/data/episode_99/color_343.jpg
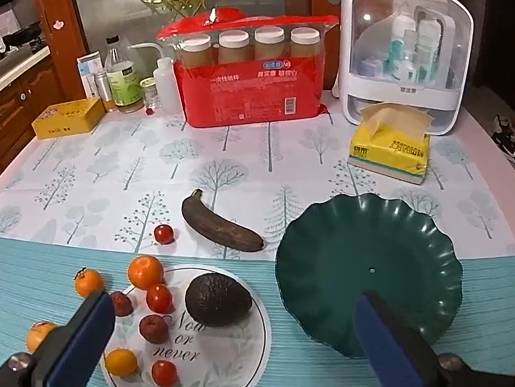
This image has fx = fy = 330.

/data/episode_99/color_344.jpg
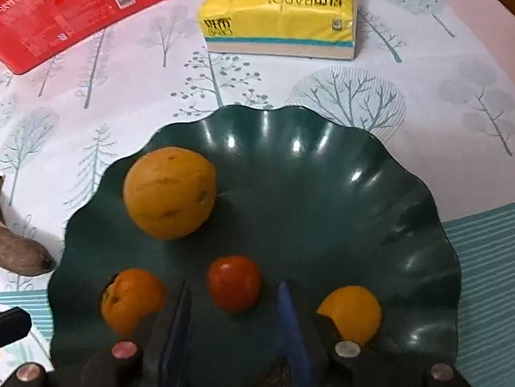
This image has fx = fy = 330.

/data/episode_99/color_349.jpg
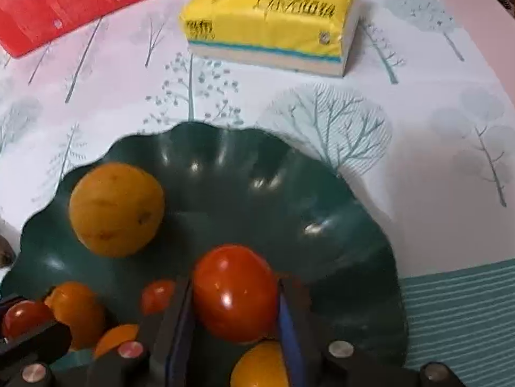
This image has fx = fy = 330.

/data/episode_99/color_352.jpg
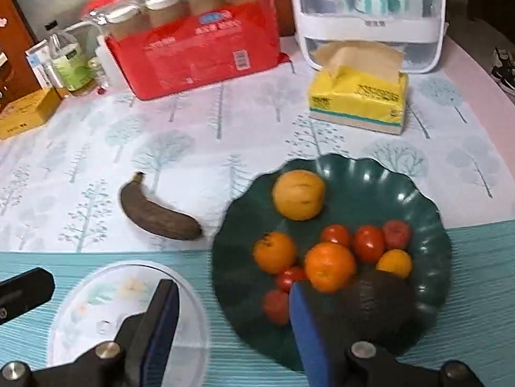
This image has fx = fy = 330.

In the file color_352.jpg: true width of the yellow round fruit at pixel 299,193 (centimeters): 5.3
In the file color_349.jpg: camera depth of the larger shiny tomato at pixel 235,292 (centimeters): 10.3
